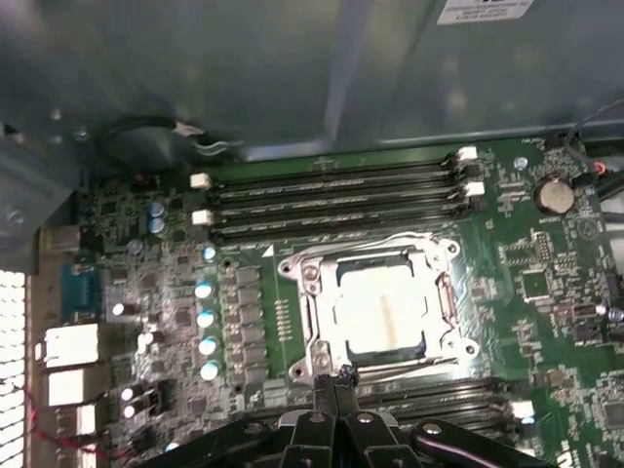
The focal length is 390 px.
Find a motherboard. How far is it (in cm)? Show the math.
Position in the image: (447, 272)
Edges: (63, 302), (617, 302)
Apparent span = 617 - 63 = 554 px
True span ≈ 30.3 cm
Depth = focal length · true span / apparent span = 390 · 30.3 / 554 = 21.3 cm
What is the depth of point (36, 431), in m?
0.165
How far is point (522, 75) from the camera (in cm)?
16.9
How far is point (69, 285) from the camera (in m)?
0.198
